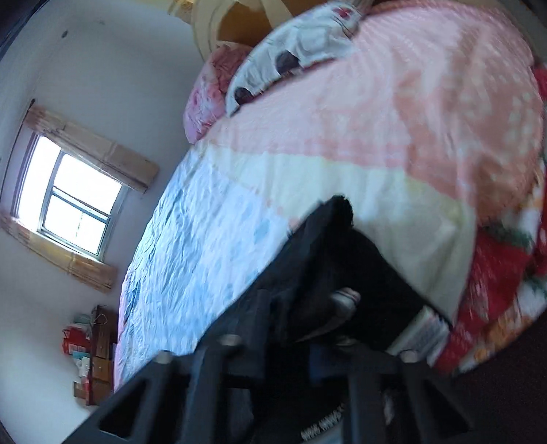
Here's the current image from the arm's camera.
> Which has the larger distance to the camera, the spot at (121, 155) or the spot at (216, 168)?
the spot at (121, 155)
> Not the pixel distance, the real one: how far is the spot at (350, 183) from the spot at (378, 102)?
3.6 inches
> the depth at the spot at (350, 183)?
6.1 inches
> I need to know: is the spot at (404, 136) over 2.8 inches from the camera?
yes
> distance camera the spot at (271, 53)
18.6 inches
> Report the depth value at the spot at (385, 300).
3.7 inches
